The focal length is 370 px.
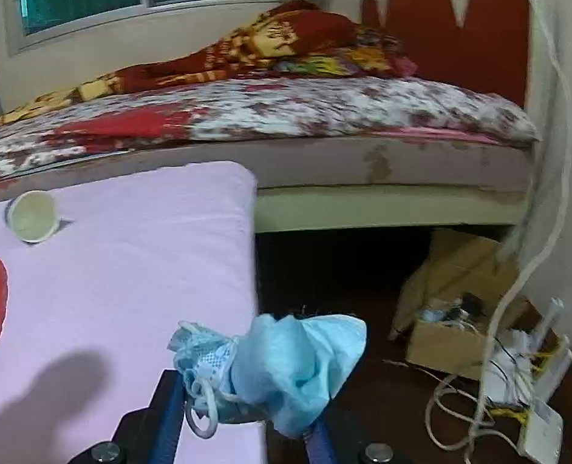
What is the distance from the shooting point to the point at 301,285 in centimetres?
105.0

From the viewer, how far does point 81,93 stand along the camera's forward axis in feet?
4.23

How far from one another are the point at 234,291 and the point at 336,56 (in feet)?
4.15

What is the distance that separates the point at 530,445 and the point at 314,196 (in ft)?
2.20

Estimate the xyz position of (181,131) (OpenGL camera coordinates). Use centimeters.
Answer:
(-18.5, 18.9, -64.8)

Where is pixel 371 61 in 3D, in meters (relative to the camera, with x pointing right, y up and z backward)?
(0.345, 0.668, -1.321)

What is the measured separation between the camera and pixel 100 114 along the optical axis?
0.82m

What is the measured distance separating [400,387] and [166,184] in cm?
62.1

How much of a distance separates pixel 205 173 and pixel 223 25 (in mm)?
1662

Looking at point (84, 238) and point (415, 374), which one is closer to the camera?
point (84, 238)

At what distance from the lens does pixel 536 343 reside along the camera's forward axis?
757 mm

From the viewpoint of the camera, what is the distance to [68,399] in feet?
0.67

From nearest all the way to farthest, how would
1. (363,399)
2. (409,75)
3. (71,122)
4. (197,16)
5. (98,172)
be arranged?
(98,172) < (363,399) < (71,122) < (409,75) < (197,16)

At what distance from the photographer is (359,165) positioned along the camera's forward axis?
72.5 centimetres

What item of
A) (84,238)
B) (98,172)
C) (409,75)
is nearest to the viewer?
(84,238)

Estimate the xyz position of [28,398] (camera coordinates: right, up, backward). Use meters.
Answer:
(-0.184, -0.115, -0.201)

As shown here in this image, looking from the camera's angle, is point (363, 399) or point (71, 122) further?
point (71, 122)

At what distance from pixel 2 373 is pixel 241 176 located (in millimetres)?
435

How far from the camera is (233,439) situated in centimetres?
18.3

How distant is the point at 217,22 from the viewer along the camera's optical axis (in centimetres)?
182.7

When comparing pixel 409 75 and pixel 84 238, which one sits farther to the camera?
pixel 409 75

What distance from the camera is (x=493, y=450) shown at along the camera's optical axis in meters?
0.56

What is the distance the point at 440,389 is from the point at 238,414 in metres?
0.77
